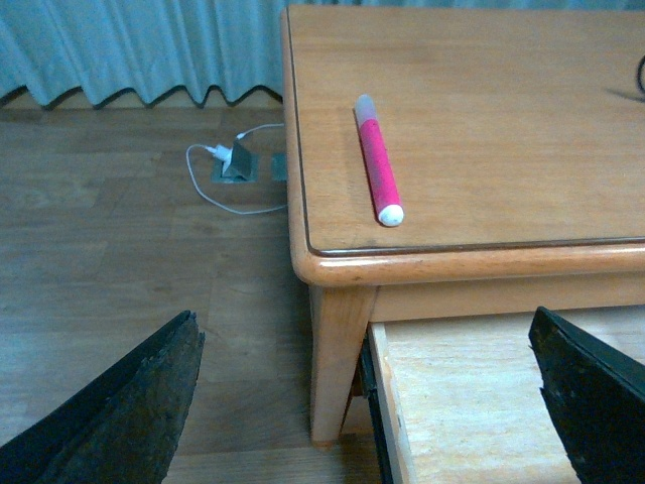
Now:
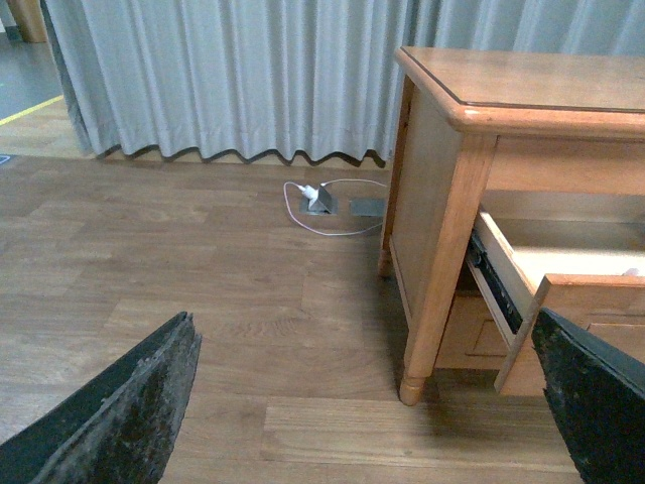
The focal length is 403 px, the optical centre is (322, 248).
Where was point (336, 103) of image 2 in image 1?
[248, 28]
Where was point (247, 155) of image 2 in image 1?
[147, 99]
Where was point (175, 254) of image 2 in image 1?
[57, 258]
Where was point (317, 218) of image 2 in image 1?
[233, 188]
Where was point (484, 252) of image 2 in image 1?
[373, 389]
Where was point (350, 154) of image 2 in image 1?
[274, 90]
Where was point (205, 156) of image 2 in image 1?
[93, 102]
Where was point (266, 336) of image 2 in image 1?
hidden
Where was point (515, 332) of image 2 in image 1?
out of view
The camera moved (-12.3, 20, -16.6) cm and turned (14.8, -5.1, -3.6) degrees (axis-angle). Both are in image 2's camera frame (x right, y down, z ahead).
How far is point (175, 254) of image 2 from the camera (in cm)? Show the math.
Same point in image 1: (57, 258)
Lens distortion: small
With the camera's turn undone = (57, 258) rotated by (-14.8, 5.1, 3.6) degrees = (94, 346)
Shift in y = 346 − 254 = 92 px
Pixels from centre = 346 − 248 = 98 px
Depth = (focal length × move down − pixels from centre × move ahead) / shift = (403 × 20 − 98 × (-16.6)) / 92 = (8060 − (-1626.8)) / 92 = 9686.8 / 92 = 105.3 cm
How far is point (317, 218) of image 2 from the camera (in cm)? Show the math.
Same point in image 1: (233, 188)
Lens distortion: small
With the camera's turn undone = (233, 188) rotated by (-14.8, 5.1, 3.6) degrees = (271, 289)
Shift in y = 289 − 218 = 71 px
Pixels from centre = 289 − 248 = 41 px
Depth = (focal length × move down − pixels from centre × move ahead) / shift = (403 × 20 − 41 × (-16.6)) / 71 = (8060 − (-680.6)) / 71 = 8740.6 / 71 = 123.1 cm
